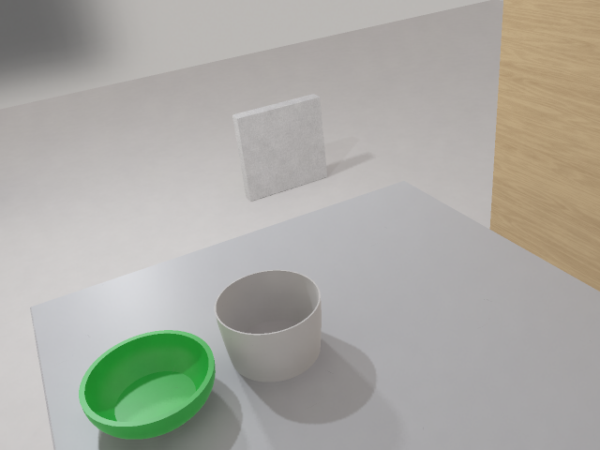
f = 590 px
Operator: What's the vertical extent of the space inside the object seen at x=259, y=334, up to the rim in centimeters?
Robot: 5.9 centimetres
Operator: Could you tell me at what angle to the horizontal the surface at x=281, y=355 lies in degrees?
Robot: 85 degrees
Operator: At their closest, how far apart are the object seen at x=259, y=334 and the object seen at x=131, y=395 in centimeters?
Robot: 1.5 centimetres
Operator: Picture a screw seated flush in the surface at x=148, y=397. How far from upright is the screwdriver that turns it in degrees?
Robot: 0 degrees
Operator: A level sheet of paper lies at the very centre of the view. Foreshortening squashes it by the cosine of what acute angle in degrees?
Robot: 61 degrees
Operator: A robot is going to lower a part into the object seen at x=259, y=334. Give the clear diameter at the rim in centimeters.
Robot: 9.8 centimetres
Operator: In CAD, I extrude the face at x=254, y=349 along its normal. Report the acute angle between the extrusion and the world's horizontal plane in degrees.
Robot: 4 degrees
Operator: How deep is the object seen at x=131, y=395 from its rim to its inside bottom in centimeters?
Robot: 3.2 centimetres
